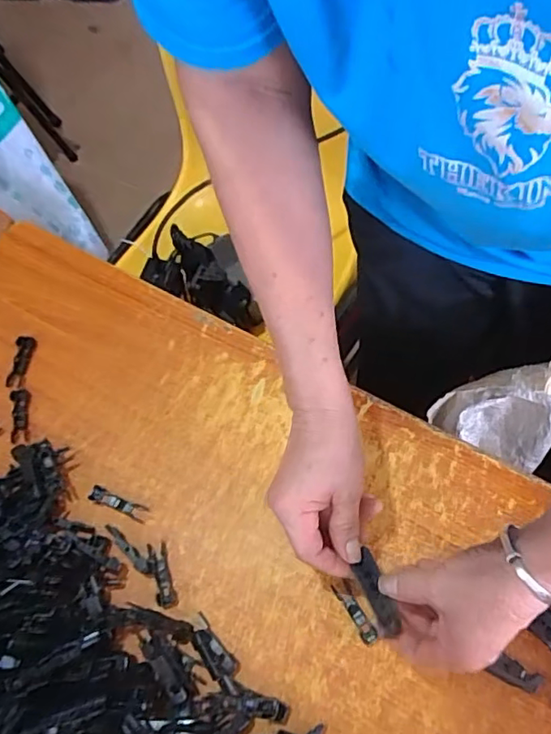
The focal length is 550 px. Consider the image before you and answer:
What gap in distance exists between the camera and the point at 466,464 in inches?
18.32

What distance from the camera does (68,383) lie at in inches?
22.51

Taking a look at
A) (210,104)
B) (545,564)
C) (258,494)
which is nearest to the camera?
(545,564)

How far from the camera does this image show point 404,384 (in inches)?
24.82

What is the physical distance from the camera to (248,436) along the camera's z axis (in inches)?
20.26

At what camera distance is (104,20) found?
6.201 ft

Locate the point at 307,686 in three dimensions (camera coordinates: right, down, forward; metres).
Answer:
(0.025, 0.254, 0.402)

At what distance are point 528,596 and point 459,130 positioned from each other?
0.251 metres

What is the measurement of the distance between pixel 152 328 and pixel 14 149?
0.743 m

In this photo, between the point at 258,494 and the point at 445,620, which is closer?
the point at 445,620

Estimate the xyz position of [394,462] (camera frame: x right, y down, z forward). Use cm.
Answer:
(10.9, 8.9, 47.9)

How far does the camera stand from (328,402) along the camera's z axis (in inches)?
15.15

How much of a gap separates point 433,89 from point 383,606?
0.321 meters

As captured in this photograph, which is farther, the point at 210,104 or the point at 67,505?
the point at 67,505

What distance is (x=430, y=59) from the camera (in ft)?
0.811

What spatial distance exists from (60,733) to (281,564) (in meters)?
0.195

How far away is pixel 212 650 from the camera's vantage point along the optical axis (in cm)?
41.9

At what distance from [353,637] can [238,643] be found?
3.69 inches

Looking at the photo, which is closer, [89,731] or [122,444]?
[89,731]

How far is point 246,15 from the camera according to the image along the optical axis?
311mm

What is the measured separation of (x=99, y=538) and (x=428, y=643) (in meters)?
0.292

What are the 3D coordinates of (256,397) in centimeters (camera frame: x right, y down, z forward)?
(-1.5, 3.4, 53.3)

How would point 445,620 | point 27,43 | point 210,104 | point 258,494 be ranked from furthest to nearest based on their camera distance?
point 27,43, point 258,494, point 210,104, point 445,620
